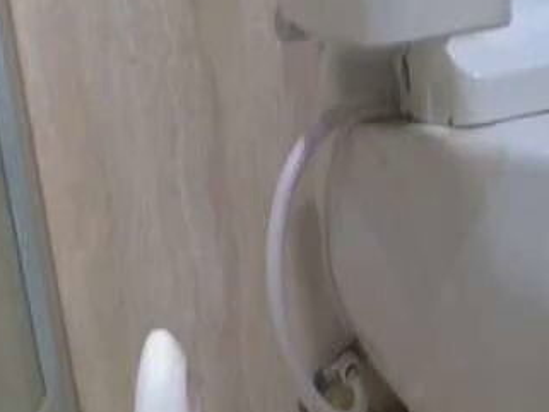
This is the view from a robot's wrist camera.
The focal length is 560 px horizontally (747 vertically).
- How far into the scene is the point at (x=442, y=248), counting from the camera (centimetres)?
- 38.3 centimetres
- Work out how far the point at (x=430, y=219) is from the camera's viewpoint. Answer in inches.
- 15.6 inches
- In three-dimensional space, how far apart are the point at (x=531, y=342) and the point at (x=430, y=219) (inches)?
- 4.1 inches
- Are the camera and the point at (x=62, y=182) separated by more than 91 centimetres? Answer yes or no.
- No
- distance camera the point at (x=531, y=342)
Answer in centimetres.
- 31.1 centimetres
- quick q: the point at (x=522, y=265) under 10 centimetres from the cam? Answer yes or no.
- No
